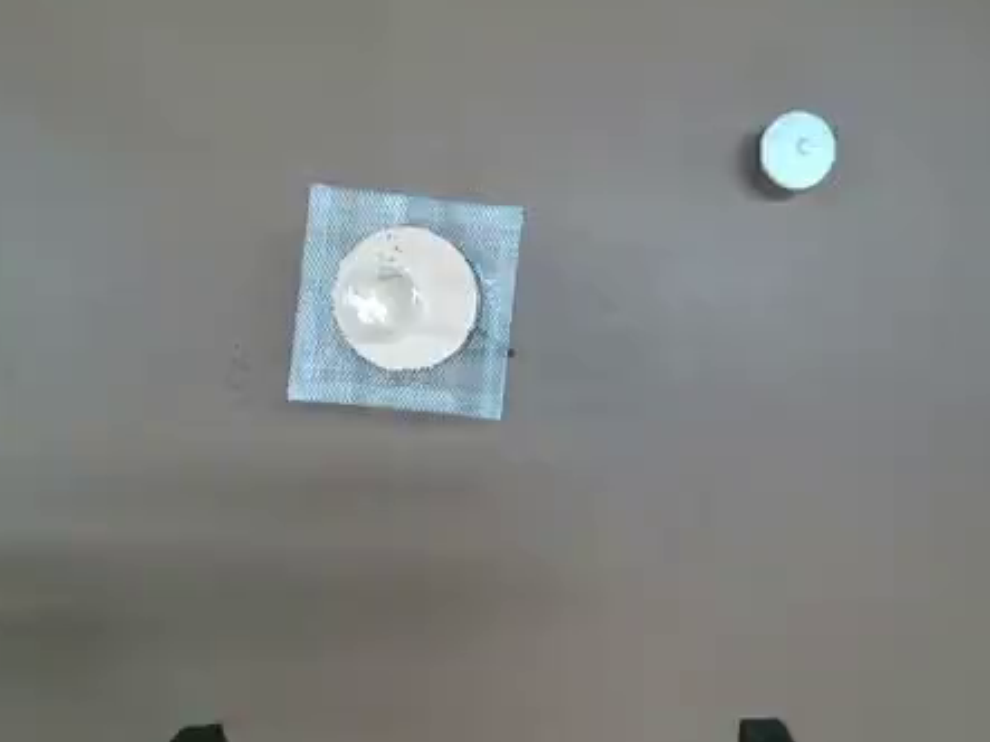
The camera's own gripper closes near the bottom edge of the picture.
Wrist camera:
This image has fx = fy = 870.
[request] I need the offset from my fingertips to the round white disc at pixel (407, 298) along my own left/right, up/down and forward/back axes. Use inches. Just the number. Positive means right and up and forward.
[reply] [-2.7, +3.4, +14.1]
